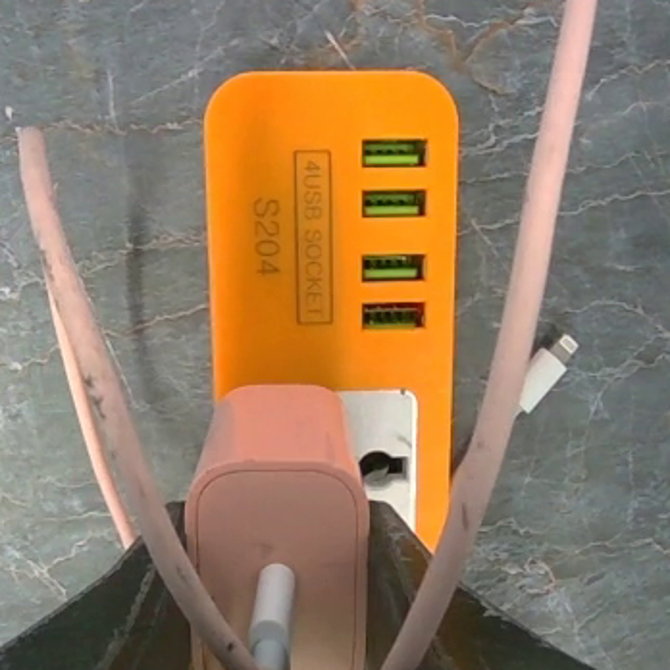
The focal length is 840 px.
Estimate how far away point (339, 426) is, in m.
0.142
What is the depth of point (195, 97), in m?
0.183
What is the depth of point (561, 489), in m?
0.212
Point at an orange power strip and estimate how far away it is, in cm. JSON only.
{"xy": [330, 143], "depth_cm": 15.5}
